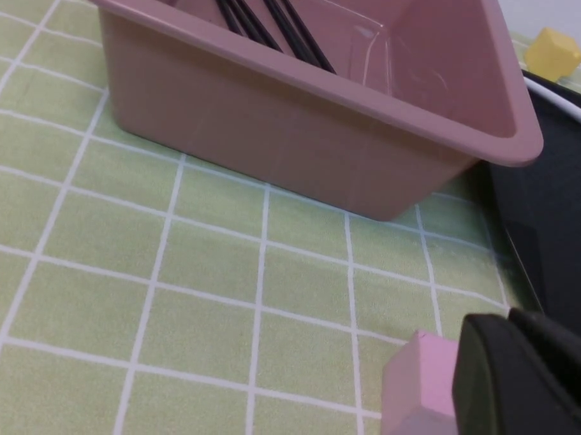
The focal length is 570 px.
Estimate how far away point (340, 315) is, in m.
0.271
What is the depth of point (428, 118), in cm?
24.7
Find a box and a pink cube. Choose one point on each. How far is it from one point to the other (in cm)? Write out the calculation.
Box: at (284, 130), depth ≈ 27.2 cm
Pink cube: at (422, 385), depth ≈ 22.0 cm
Offset in the image plane ≈ 11.7 cm
Depth offset = 27.2 − 22.0 = 5.2 cm
Distance = √(offset in the image plane² + depth offset²) = √(11.7² + 5.2²) = 12.8 cm
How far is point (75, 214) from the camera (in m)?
0.256
